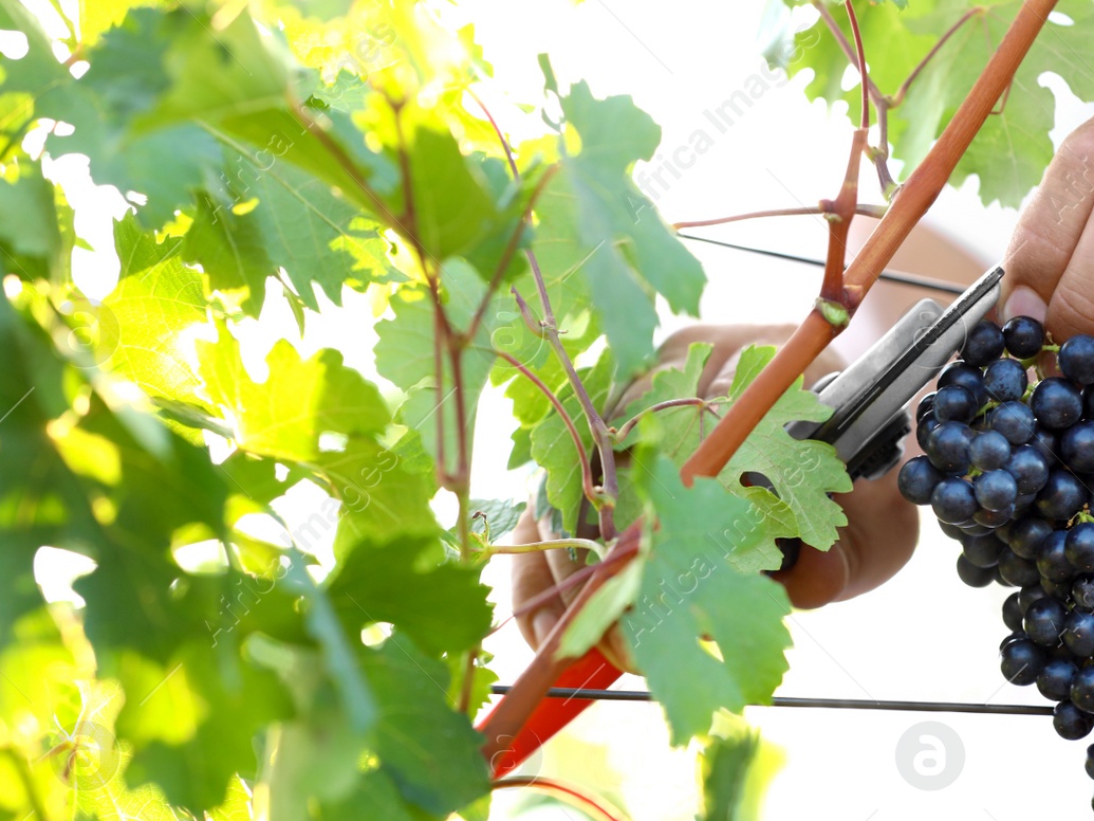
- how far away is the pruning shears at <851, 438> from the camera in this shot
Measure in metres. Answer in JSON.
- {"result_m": 0.414}
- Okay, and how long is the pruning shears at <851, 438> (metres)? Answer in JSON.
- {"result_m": 0.187}
